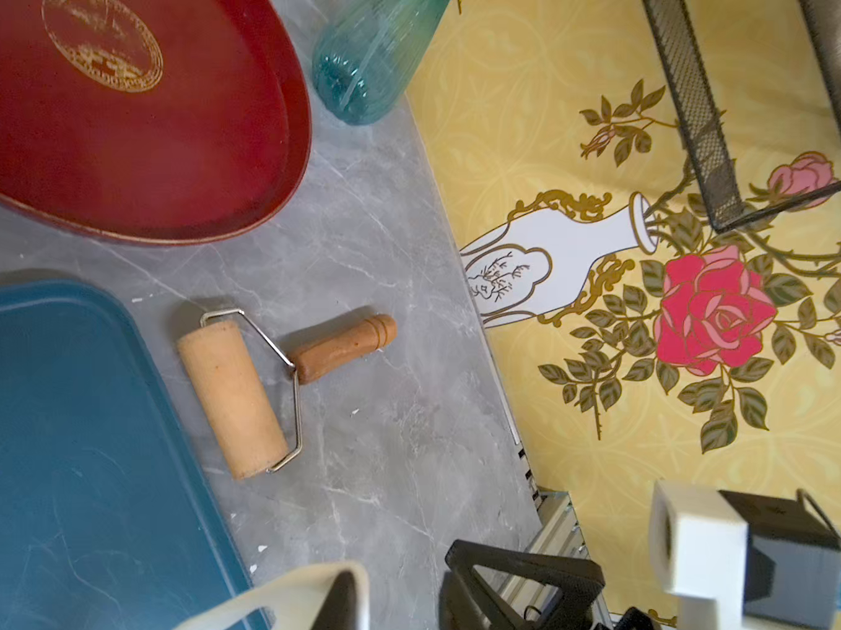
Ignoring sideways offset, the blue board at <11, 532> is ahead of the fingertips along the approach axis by 8 cm.
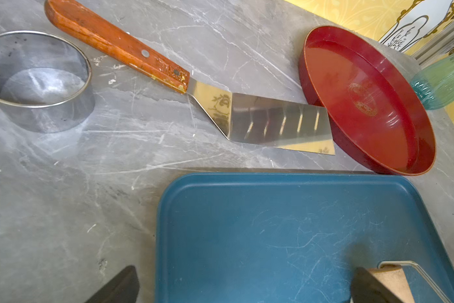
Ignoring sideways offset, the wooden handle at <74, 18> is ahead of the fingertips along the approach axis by 13 cm.
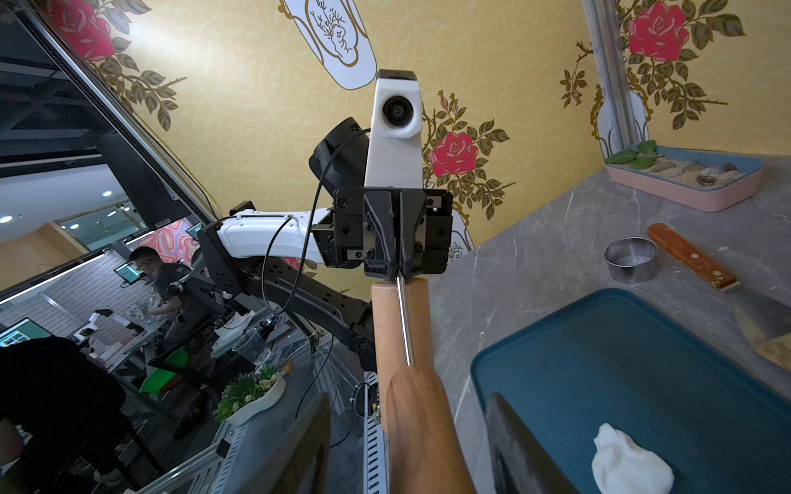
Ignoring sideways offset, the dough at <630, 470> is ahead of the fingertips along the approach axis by 9 cm.
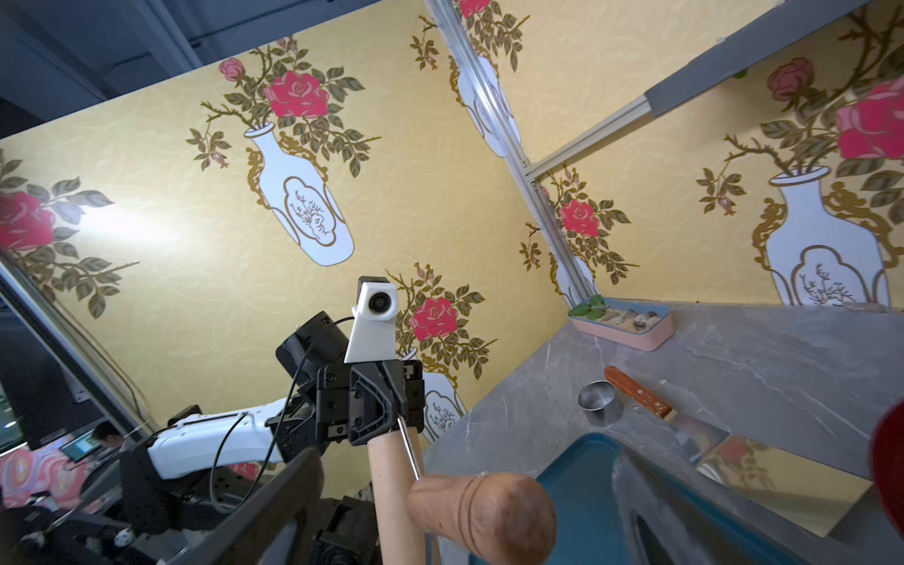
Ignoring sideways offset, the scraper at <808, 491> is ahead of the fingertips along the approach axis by 14 cm.
